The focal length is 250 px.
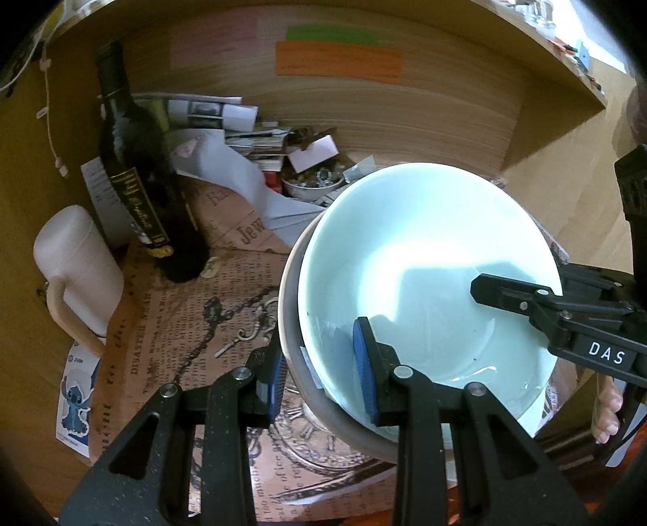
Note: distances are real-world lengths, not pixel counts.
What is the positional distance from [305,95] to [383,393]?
0.420 meters

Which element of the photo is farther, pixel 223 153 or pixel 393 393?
pixel 223 153

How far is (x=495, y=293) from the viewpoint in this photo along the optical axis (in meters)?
0.121

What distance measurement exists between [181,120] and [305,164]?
19.5cm

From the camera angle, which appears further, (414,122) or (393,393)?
(414,122)

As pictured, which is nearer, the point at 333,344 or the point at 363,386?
the point at 363,386

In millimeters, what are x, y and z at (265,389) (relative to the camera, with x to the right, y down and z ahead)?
(-19, 43, 73)

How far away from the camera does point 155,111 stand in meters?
0.198

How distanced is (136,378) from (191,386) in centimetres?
7.9

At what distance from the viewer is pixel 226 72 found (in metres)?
0.289

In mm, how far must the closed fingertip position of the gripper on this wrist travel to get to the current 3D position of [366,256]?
49

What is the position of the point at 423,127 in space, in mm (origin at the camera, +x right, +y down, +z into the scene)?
(197, -256, 400)

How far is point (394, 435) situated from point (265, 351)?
0.062 metres

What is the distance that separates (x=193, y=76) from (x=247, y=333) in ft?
1.313

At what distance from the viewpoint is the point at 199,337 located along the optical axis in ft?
0.733

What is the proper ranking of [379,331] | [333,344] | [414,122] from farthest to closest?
1. [414,122]
2. [379,331]
3. [333,344]

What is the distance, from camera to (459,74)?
31.0cm

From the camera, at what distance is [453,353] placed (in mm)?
132

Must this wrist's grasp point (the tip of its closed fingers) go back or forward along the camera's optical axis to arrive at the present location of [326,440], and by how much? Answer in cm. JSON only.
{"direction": "forward", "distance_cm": 3.2}

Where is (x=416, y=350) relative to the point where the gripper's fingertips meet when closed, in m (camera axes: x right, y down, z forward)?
(0.057, 0.019, 0.003)

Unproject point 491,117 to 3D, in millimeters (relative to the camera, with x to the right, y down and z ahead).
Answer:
(362, -306, 371)

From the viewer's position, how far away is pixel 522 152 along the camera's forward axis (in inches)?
14.94

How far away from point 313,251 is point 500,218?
0.389 feet

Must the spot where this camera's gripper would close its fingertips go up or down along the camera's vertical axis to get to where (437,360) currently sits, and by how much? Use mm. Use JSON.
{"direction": "down", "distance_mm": 27}

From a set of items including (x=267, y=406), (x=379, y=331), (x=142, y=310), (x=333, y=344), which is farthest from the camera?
(x=142, y=310)

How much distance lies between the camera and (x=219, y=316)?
0.243 metres

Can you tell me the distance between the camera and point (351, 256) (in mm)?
138
